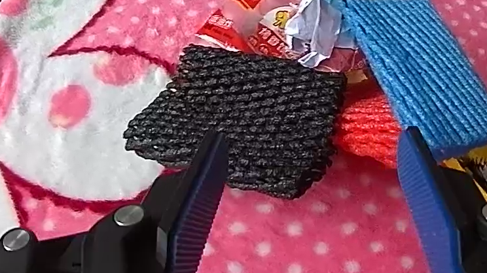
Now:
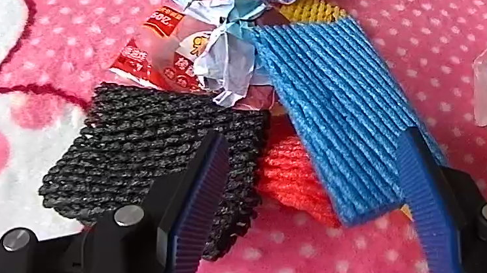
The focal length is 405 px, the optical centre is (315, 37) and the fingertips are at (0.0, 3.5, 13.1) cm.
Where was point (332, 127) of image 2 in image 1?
[409, 79]
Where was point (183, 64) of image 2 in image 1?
[266, 34]
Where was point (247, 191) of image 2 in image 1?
[325, 140]
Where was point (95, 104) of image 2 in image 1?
[183, 62]
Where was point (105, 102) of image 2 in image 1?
[193, 61]
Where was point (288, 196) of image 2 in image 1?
[362, 146]
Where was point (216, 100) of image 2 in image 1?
[301, 60]
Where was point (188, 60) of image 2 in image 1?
[271, 30]
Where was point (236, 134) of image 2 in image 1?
[318, 91]
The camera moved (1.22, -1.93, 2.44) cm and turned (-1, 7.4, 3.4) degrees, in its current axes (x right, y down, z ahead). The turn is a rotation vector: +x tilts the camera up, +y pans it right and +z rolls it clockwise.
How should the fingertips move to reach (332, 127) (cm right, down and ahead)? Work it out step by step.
Match in image 1: (409, 79)
Lens distortion: small
Without the rotation = (409, 79) rotated by (1, -7.4, -3.4) degrees = (357, 67)
Disparity in y = 67 - 127 = -60 px
Pixels from centre = 67 - 37 = 30 px
Depth = (focal length * move down - pixels from centre * move ahead) / disparity = (405 * (-1.93) - 30 * 2.44) / (-60) = (-781.65 - 73.2) / (-60) = -854.85 / (-60) = 14.2 cm
Right of the camera = (x - centre x) * depth / focal length = (332 - 315) * 14.2 / 405 = 0.6 cm
Down from the camera = (y - centre y) * depth / focal length = (127 - 37) * 14.2 / 405 = 3.2 cm
Offset = (right, down, depth) - fingertips = (0.6, 3.2, 14.2) - (0.0, 3.5, 13.1) = (0.6, -0.3, 1.1) cm
Between the fingers? maybe
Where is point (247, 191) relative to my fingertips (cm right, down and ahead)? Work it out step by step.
Match in image 1: (325, 140)
Lens distortion: too large to triangulate
Estimated depth: about 15.6 cm
Right of the camera: about -2.8 cm
Down from the camera: about 6.3 cm
Offset = (right, down, depth) - fingertips = (-2.8, 6.3, 15.6) - (0.0, 3.5, 13.1) = (-2.8, 2.8, 2.5) cm
Between the fingers? no
